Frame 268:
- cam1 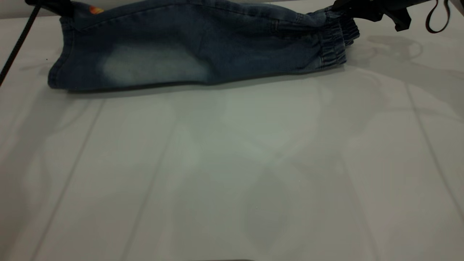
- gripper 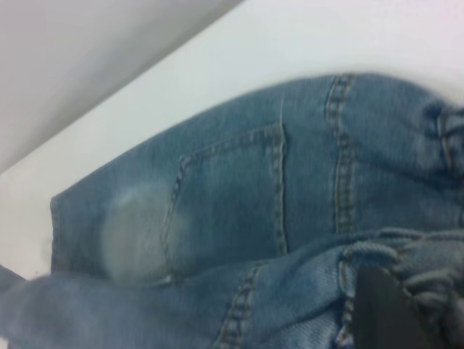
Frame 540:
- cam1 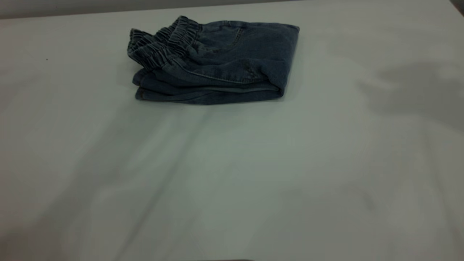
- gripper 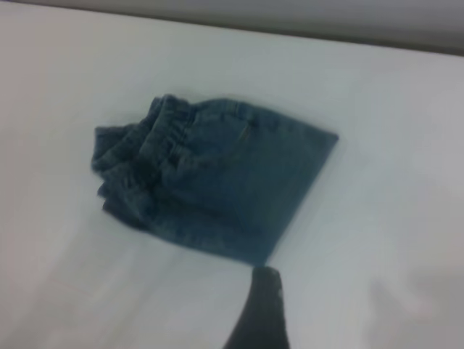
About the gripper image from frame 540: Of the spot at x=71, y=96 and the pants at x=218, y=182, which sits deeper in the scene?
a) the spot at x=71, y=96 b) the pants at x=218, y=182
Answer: a
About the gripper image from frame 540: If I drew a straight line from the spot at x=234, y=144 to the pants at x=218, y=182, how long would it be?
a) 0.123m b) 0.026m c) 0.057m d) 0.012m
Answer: c
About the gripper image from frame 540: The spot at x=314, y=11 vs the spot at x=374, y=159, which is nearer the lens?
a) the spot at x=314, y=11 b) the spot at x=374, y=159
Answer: b
